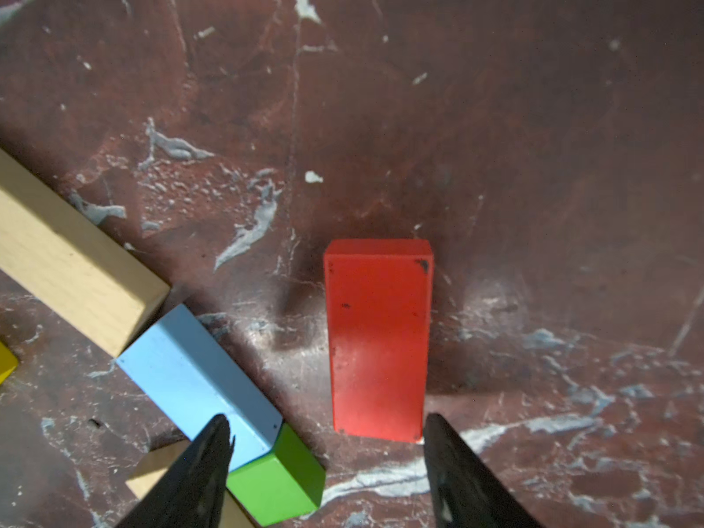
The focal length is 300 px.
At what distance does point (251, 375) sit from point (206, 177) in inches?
2.88

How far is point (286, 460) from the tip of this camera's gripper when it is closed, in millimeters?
33

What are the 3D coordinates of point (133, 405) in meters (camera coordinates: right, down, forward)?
(-0.103, 0.062, 0.131)

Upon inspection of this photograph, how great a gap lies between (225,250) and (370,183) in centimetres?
5.4

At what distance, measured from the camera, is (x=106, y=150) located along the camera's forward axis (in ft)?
0.304

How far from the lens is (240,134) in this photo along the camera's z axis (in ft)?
0.287

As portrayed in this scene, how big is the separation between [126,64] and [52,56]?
0.088ft

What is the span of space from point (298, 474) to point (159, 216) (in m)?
0.105

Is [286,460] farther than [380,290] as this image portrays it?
Yes

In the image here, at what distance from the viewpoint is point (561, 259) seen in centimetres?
9.2

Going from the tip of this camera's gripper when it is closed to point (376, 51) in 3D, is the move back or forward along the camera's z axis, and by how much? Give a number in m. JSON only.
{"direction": "back", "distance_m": 0.018}

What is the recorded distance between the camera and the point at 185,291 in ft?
0.353

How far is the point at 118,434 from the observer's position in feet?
0.457

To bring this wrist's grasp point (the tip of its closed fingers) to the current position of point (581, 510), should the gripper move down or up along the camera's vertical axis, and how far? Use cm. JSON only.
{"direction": "down", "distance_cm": 3.8}

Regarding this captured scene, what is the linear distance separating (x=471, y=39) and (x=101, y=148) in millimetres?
117

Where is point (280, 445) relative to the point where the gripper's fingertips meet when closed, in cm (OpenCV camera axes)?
(-2.0, 1.7, 1.9)

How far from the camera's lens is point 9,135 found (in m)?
0.094

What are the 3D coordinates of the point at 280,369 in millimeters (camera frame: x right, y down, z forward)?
(-29, 39, 115)

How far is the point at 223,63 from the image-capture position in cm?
8.1

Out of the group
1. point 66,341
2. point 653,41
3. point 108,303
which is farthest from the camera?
point 66,341

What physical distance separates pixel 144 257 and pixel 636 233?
0.155 meters

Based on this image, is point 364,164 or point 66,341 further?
point 66,341

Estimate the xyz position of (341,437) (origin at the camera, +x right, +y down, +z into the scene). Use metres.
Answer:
(-0.005, 0.066, 0.123)

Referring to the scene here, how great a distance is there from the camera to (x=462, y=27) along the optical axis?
7.5 centimetres

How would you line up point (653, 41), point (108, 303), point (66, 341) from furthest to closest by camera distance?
point (66, 341) → point (108, 303) → point (653, 41)

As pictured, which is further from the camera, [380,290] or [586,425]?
[586,425]

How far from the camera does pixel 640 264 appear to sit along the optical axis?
0.090 metres
